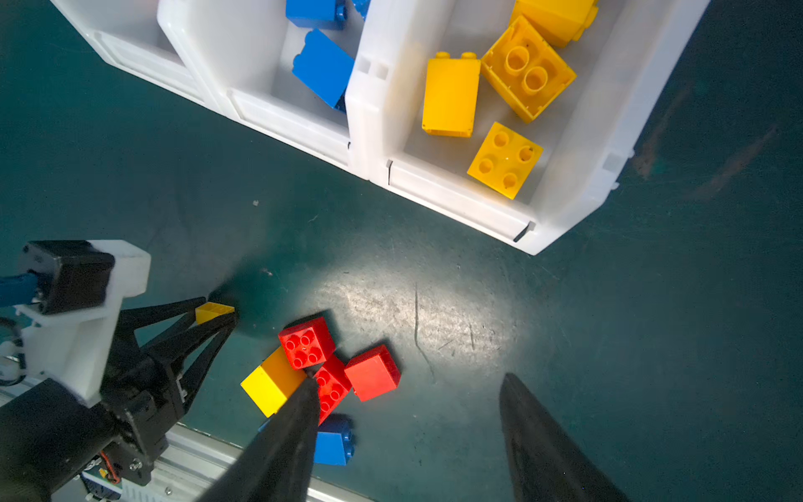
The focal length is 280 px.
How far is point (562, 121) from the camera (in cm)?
19.0
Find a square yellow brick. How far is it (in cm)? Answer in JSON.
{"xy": [274, 380], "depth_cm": 24.7}
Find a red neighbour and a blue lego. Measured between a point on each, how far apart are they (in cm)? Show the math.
Red neighbour: pixel (372, 372), depth: about 24.2 cm
Blue lego: pixel (322, 65), depth: about 18.6 cm
Difference across the image: about 21.5 cm
Depth difference = 24.2 - 18.6 = 5.6 cm
Total distance = sqrt(difference across the image^2 + depth difference^2) = sqrt(21.5^2 + 5.6^2) = 22.2 cm
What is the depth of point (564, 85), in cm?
16.7
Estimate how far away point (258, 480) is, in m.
0.060
